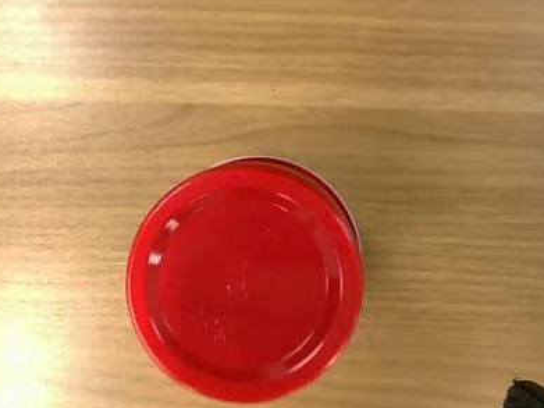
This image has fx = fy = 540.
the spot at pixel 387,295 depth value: 0.25 m
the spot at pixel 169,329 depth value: 0.14 m
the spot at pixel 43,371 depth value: 0.25 m
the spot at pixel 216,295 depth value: 0.14 m
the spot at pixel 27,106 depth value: 0.25 m
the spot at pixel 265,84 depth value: 0.26 m
